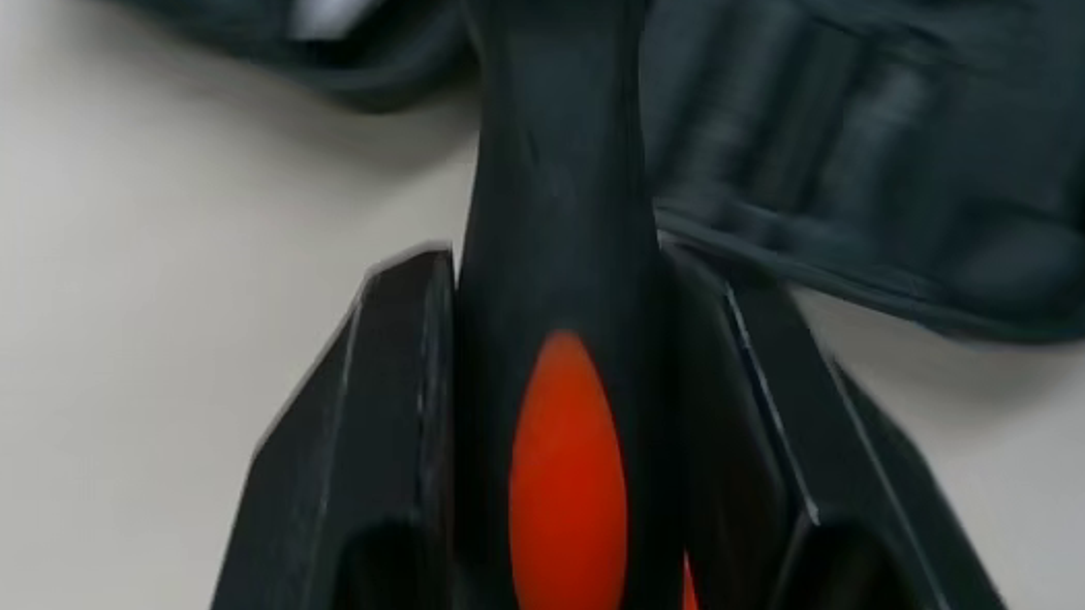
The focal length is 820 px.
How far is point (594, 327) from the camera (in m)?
0.074
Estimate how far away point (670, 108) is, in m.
0.190
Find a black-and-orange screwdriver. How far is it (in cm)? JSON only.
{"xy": [565, 422], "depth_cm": 7.1}
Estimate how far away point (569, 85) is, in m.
0.083
